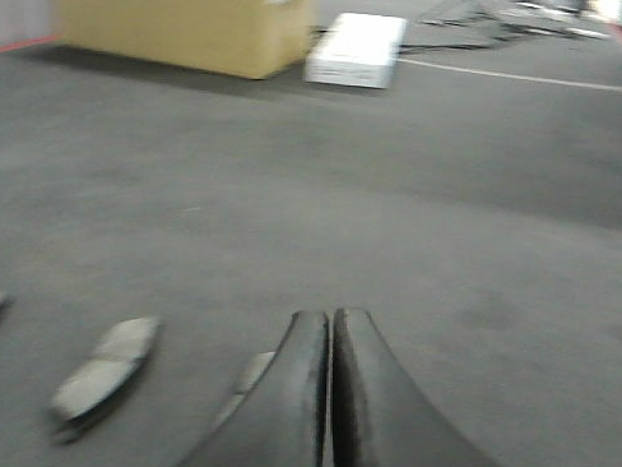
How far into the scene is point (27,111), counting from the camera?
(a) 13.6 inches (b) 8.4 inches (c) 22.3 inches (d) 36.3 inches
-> (d)
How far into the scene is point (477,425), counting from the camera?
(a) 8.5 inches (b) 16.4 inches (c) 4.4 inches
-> (b)
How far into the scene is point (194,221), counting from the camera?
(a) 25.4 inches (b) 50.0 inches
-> (a)
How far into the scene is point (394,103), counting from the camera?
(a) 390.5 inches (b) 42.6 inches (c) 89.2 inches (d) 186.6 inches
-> (b)
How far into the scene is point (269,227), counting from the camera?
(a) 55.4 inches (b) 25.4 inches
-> (b)
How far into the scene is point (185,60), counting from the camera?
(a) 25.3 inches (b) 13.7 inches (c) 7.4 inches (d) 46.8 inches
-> (d)
